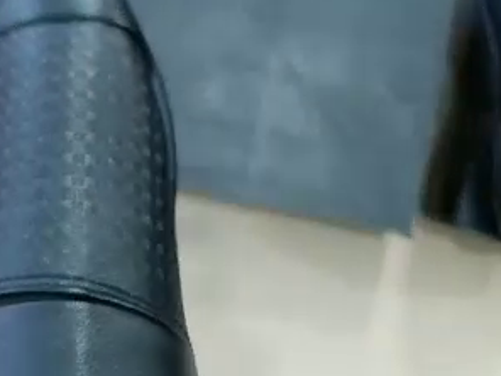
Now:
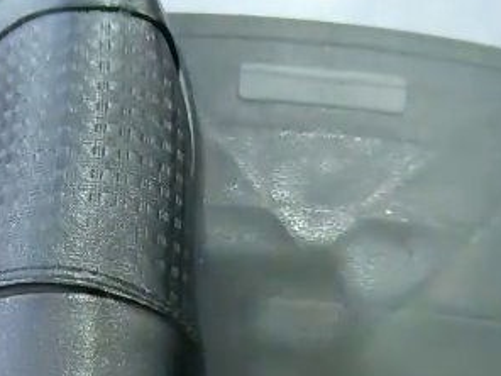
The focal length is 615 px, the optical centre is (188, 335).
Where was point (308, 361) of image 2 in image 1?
[279, 4]
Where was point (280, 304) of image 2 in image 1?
out of view
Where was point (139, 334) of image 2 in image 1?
moved
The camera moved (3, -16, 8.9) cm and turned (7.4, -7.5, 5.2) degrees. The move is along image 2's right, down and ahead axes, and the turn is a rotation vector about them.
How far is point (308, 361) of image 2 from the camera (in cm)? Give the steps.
Same point in image 1: (279, 4)
Lens distortion: too large to triangulate
Depth ≈ 23.2 cm
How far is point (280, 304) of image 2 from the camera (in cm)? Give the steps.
Same point in image 1: out of view, so can't triangulate
Depth ≈ 23.0 cm
